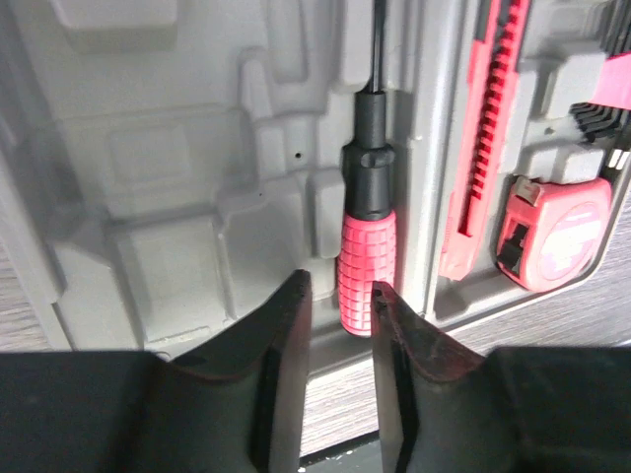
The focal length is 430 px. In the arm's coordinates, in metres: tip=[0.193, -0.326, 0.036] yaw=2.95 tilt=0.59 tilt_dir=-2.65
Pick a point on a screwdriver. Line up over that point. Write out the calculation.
Screwdriver: pixel (369, 231)
Spot straight below the gripper: (322, 271)
Error right in the image ~ 0.014 m
Error up in the image ~ 0.018 m
Image right, in the arm's axes = (cos(yaw), sin(yaw)) = (cos(2.95), sin(2.95)) = (-0.982, 0.190)
Image up, in the arm's axes = (-sin(yaw), cos(yaw)) = (-0.190, -0.982)
Move = error right * image right + error up * image up = 0.014 * (-0.982, 0.190) + 0.018 * (-0.190, -0.982) = (-0.017, -0.015) m
New position = tip + move = (0.193, -0.326) + (-0.017, -0.015) = (0.176, -0.341) m
Length of the move = sqrt((-0.017)**2 + (-0.015)**2) = 0.023 m
Lined up to begin with (within 0.02 m)? 0.023 >= 0.02, so no
